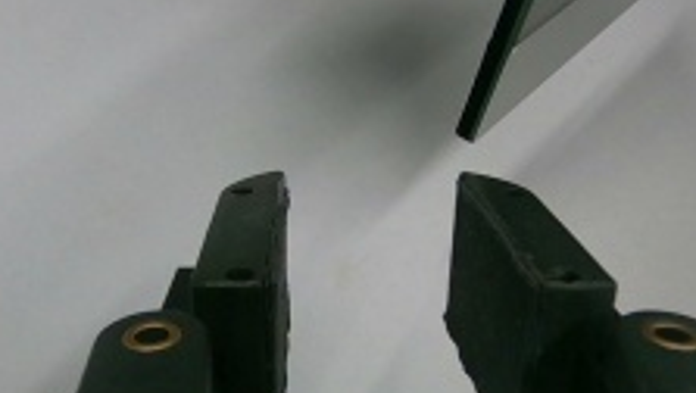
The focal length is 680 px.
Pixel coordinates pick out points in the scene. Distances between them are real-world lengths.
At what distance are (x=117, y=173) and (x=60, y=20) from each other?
0.060 m

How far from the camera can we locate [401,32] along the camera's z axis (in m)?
0.238

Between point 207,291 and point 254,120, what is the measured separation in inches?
4.90

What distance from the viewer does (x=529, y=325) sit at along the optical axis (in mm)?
77

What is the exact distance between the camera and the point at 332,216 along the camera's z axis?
185 millimetres

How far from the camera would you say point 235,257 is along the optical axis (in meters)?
0.086

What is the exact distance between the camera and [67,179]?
6.78 inches

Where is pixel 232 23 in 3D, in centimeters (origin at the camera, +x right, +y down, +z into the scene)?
(-3.7, -5.5, 22.1)

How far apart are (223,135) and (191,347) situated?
0.408ft

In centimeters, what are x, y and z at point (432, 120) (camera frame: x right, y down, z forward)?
(2.6, -2.3, 21.7)

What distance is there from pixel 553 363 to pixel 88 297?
4.49 inches

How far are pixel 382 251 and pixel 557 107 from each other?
93 mm

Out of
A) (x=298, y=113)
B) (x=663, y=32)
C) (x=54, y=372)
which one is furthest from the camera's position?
(x=663, y=32)

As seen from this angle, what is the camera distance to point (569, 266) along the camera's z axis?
0.263 ft

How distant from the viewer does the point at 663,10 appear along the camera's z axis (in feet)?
0.947

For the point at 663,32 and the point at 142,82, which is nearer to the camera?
the point at 142,82

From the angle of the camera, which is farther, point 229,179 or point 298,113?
point 298,113

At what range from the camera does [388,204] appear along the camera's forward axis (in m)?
0.192

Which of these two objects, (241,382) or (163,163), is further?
(163,163)

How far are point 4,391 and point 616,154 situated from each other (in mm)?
193

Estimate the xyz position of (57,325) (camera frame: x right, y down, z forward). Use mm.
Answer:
(-65, 29, 148)

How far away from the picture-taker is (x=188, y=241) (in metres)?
0.169

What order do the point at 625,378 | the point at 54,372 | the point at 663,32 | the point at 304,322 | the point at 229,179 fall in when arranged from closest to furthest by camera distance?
the point at 625,378 → the point at 54,372 → the point at 304,322 → the point at 229,179 → the point at 663,32
